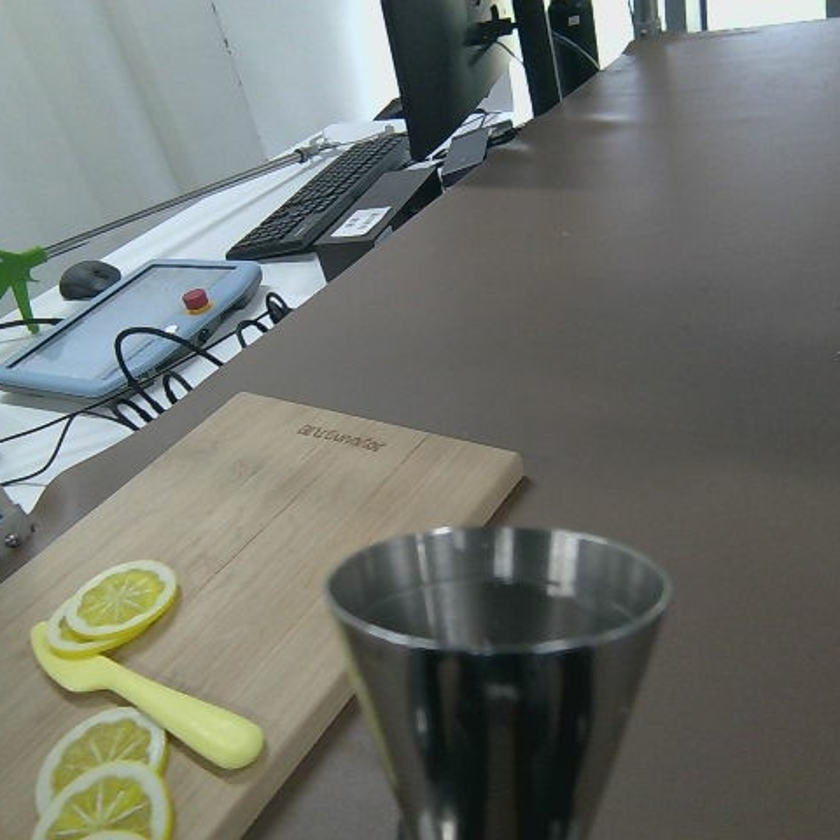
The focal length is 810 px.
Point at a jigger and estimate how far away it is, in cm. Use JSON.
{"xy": [501, 616], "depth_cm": 14.2}
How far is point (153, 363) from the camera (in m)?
0.89
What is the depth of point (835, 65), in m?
0.95
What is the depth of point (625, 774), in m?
0.32
